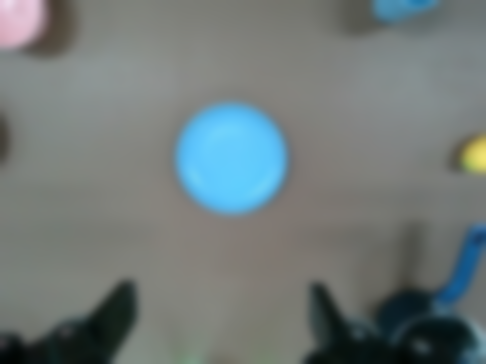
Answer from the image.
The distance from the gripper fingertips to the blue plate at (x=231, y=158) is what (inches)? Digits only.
15.8
